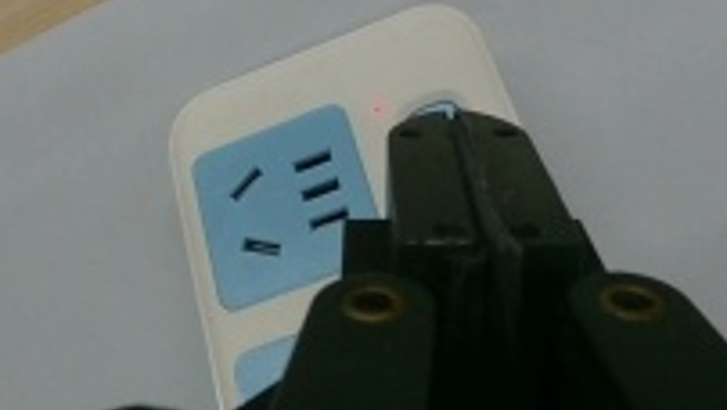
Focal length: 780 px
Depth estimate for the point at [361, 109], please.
approximately 6.2in
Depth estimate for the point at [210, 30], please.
approximately 8.3in
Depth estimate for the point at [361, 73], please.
approximately 6.3in
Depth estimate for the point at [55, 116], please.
approximately 8.4in
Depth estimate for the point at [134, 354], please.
approximately 7.4in
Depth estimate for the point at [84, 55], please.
approximately 8.6in
